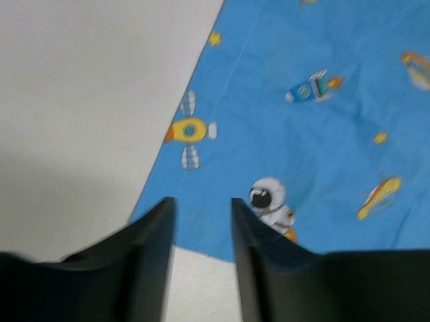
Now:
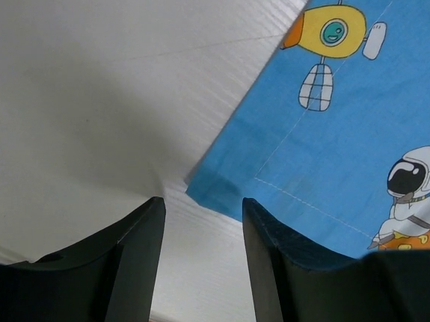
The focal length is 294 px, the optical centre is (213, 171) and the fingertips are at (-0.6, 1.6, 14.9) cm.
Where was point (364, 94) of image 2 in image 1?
[216, 156]
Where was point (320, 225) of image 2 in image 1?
[219, 237]
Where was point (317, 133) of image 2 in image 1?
[197, 181]
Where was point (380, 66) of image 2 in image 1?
[220, 141]
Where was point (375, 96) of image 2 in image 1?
[223, 156]
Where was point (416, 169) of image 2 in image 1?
[263, 192]
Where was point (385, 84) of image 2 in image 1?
[226, 149]
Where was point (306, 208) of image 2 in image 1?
[207, 227]
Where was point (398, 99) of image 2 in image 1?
[236, 156]
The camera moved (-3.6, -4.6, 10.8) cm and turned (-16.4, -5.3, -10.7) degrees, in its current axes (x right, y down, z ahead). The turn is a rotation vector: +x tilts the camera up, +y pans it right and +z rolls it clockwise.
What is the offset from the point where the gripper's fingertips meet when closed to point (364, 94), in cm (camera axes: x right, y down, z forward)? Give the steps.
In image 1: (216, 156)
Lens distortion: small
Without the rotation = (216, 156) rotated by (16.4, 5.3, 10.7) degrees = (255, 72)
Disparity in x = 255 - 364 = -109 px
Pixels from centre = 255 - 213 = 42 px
Depth = (focal length · move right - pixels from centre · move ahead) / disparity = (294 · (-3.6) - 42 · 10.8) / (-109) = (-1058.4 - 453.6) / (-109) = -1512 / (-109) = 13.9 cm
Right of the camera ≈ 7.3 cm
Down from the camera ≈ -3.7 cm
Offset = (right, down, depth) - fingertips = (7.3, -3.7, 13.9) - (-0.6, 1.6, 14.9) = (7.9, -5.3, -1.0) cm
If I closed now, would that point be between the fingertips? no
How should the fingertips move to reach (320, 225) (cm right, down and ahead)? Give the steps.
In image 1: (219, 237)
Lens distortion: small
Without the rotation = (219, 237) rotated by (16.4, 5.3, 10.7) degrees = (242, 155)
Disparity in x = 242 - 320 = -78 px
Pixels from centre = 242 - 213 = 29 px
Depth = (focal length · move right - pixels from centre · move ahead) / disparity = (294 · (-3.6) - 29 · 10.8) / (-78) = (-1058.4 - 313.2) / (-78) = -1371.6 / (-78) = 17.6 cm
Right of the camera = (x - centre x) · depth / focal length = (320 - 213) · 17.6 / 294 = 6.4 cm
Down from the camera = (y - centre y) · depth / focal length = (225 - 171) · 17.6 / 294 = 3.2 cm
Offset = (right, down, depth) - fingertips = (6.4, 3.2, 17.6) - (-0.6, 1.6, 14.9) = (7.0, 1.6, 2.7) cm
If I closed now, would that point be between the fingertips? no
